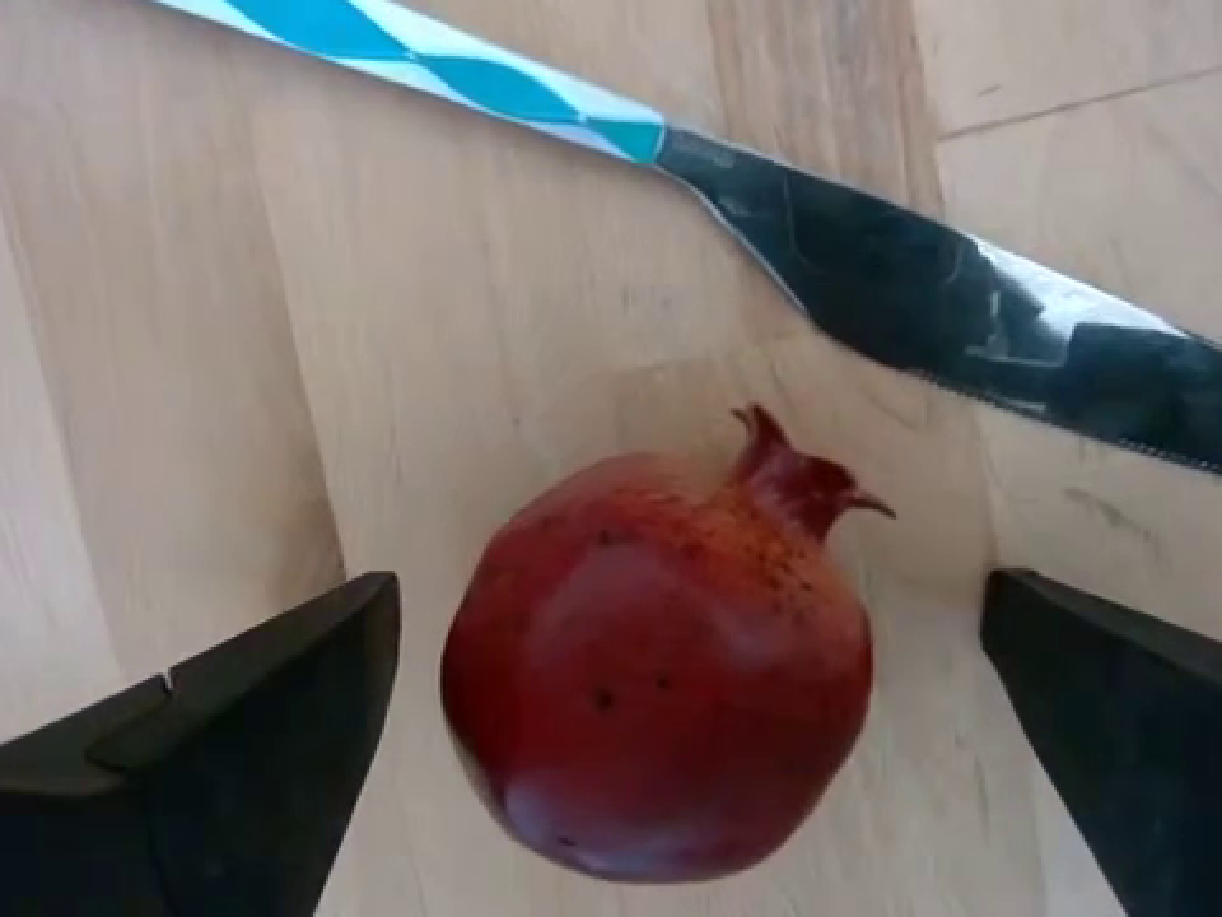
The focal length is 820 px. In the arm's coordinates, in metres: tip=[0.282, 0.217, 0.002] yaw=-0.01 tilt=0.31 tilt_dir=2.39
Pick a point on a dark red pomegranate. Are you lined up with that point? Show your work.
Dark red pomegranate: pixel (658, 653)
Going straight down, the gripper lands at: (694, 603)
Error right in the image ≈ 0.001 m
Error up in the image ≈ 0.005 m, ignoring height (the point only appears below the landing spot because of the viewpoint)
Image right, in the arm's axes = (cos(yaw), sin(yaw)) = (cos(-0.01), sin(-0.01)) = (1.000, -0.010)
Image up, in the arm's axes = (-sin(yaw), cos(yaw)) = (0.010, 1.000)
Move = error right × image right + error up × image up = 0.001 × (1.000, -0.010) + 0.005 × (0.010, 1.000) = (0.001, 0.005) m
New position = tip + move = (0.282, 0.217) + (0.001, 0.005) = (0.283, 0.222) m
Length of the move = √(0.001² + 0.005²) = 0.005 m
Lined up (within 0.02 m)? 0.005 < 0.02, so yes
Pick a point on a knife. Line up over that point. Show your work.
Knife: pixel (925, 296)
Going straight down, the gripper lands at: (694, 603)
Error right in the image ≈ 0.027 m
Error up in the image ≈ 0.040 m
Image right, in the arm's axes = (cos(yaw), sin(yaw)) = (cos(-0.01), sin(-0.01)) = (1.000, -0.010)
Image up, in the arm's axes = (-sin(yaw), cos(yaw)) = (0.010, 1.000)
Move = error right × image right + error up × image up = 0.027 × (1.000, -0.010) + 0.040 × (0.010, 1.000) = (0.027, 0.040) m
New position = tip + move = (0.282, 0.217) + (0.027, 0.040) = (0.309, 0.257) m
Length of the move = √(0.027² + 0.040²) = 0.048 m
Lined up already (within 0.02 m)? 0.048 ≥ 0.02, so no
